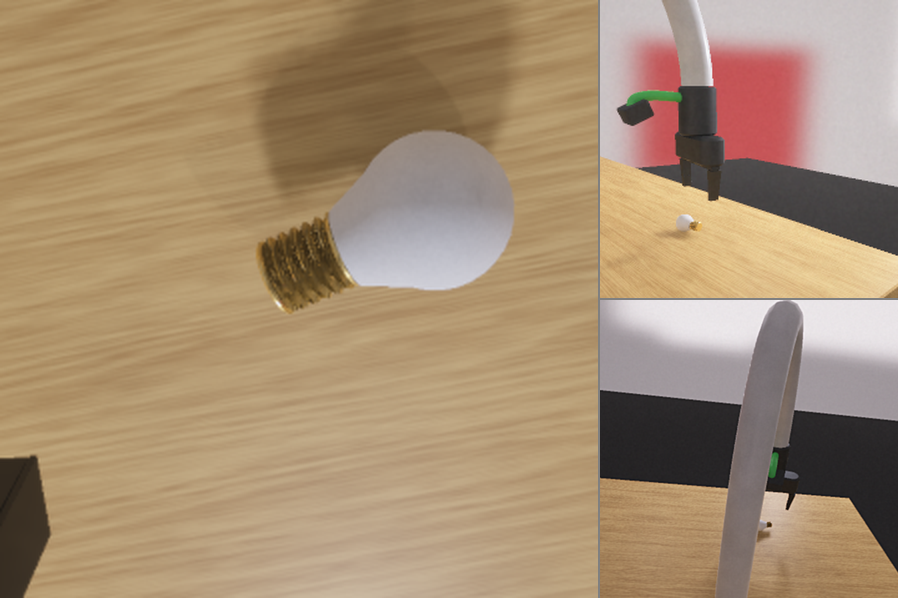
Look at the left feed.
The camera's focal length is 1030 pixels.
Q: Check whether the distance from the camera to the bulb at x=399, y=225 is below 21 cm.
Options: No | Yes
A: Yes
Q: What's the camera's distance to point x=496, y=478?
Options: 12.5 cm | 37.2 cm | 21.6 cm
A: 21.6 cm
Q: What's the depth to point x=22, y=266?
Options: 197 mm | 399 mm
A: 197 mm
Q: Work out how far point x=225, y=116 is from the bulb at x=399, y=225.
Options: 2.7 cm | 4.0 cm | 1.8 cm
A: 4.0 cm
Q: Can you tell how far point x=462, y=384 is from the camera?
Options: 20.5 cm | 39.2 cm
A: 20.5 cm
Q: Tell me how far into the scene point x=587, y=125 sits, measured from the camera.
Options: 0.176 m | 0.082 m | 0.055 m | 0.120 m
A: 0.176 m
